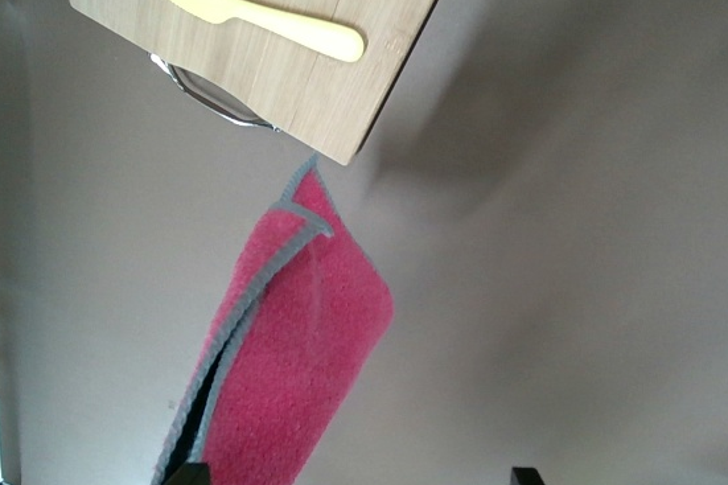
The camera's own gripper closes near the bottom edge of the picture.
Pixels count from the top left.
- How far does the hand have to reach forward to get level with the wooden board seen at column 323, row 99 in millimeters?
- 241 millimetres
- Relative to the hand, does the wooden board fall on the left or right?
- Left
- How far should the fingers shift up or down, in the wrist frame, to be in line with the wooden board in millimeters?
- Up 176 millimetres
